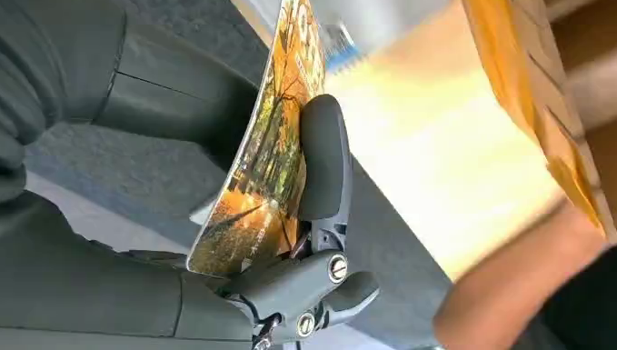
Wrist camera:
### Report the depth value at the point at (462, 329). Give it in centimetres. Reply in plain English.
That's 50.5 cm.

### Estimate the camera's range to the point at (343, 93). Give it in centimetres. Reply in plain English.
Estimated at 25.9 cm.

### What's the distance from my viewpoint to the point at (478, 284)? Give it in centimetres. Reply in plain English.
I'd say 48.4 cm.

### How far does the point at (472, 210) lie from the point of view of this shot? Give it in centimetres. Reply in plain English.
Roughly 40.0 cm from the viewpoint.

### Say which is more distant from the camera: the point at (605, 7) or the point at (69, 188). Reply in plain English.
The point at (69, 188) lies farther out.

